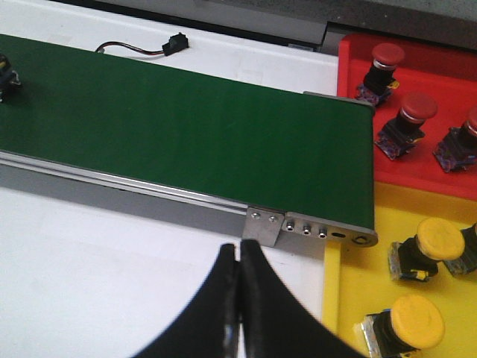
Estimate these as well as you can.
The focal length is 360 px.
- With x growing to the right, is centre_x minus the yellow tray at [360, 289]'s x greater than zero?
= no
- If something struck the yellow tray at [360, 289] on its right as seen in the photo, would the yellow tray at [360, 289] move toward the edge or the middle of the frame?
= the middle
